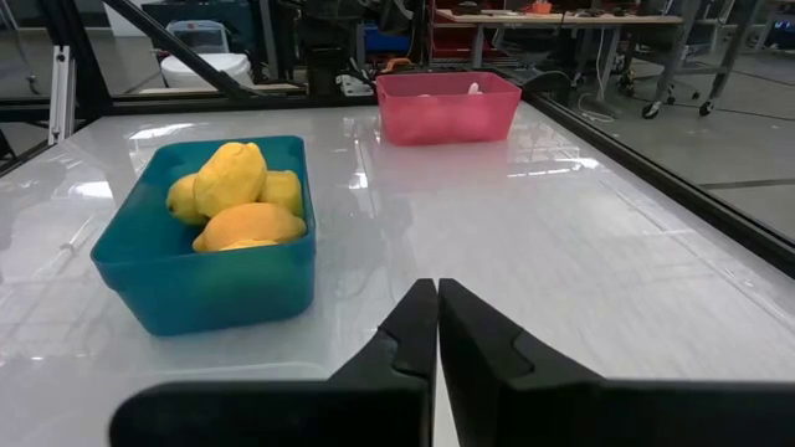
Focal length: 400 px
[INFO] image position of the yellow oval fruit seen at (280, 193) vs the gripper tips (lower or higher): higher
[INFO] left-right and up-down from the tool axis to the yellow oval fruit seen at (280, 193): left: 11 cm and down: 4 cm
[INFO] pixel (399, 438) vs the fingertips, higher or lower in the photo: lower
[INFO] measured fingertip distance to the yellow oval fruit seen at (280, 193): 26 cm
